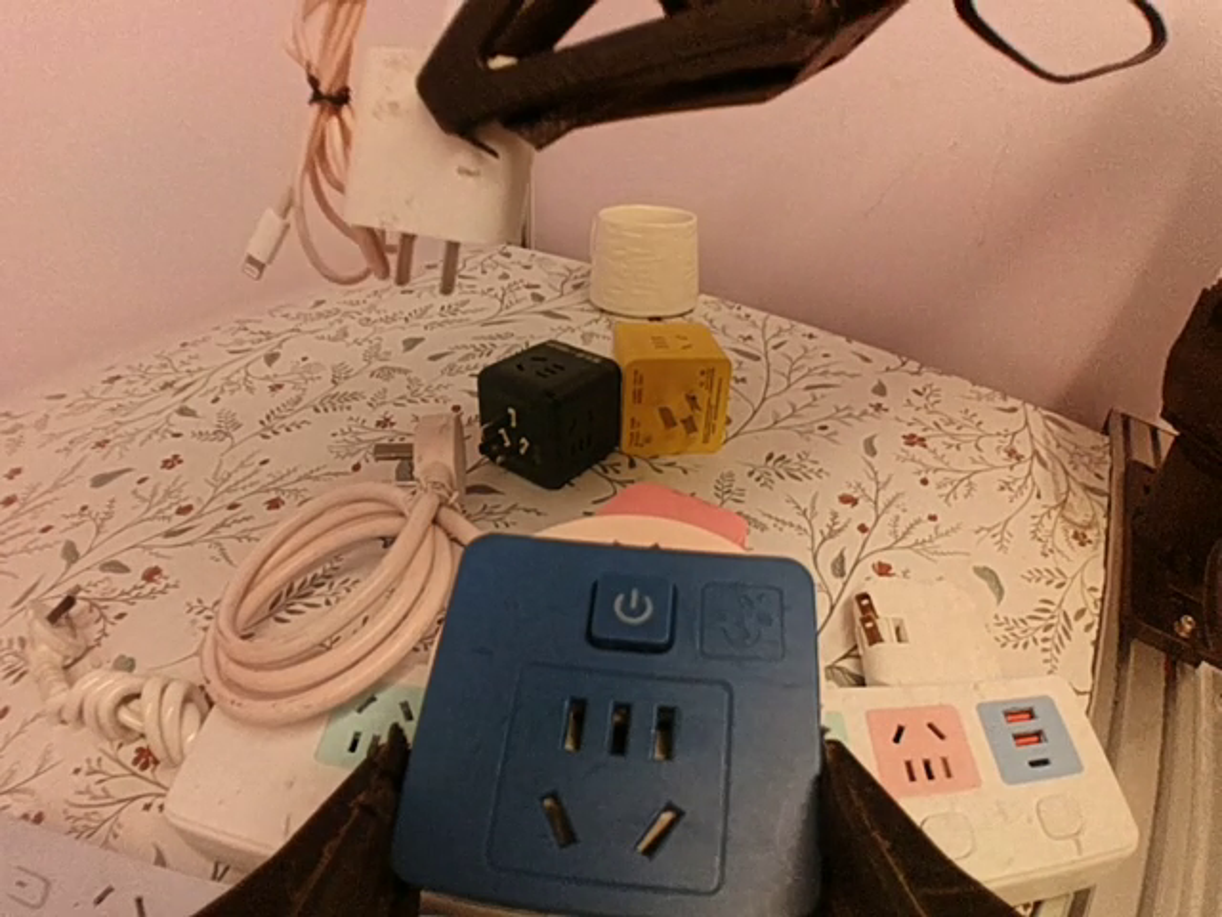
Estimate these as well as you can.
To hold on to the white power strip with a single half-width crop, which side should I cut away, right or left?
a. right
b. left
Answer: b
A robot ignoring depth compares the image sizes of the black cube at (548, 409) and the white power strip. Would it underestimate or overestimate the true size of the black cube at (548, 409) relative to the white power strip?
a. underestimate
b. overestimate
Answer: a
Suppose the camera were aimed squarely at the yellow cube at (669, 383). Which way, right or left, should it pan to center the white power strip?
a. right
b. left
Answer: a
